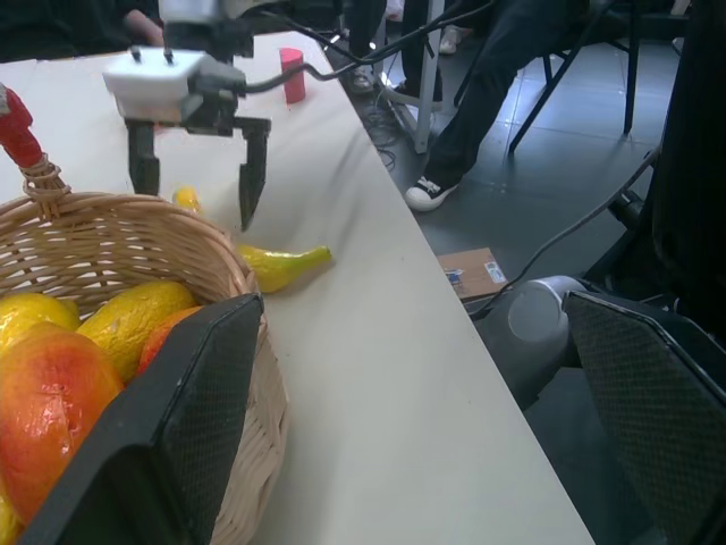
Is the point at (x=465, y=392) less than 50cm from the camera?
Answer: yes
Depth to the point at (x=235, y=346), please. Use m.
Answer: About 0.083m from the camera.
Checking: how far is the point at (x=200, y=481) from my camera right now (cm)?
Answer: I'd say 6.5cm.
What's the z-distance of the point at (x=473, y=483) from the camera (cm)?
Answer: Maybe 24.4cm.
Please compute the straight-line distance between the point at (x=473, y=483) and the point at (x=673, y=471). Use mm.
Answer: Straight line: 197mm.
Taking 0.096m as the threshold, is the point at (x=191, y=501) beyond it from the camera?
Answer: no
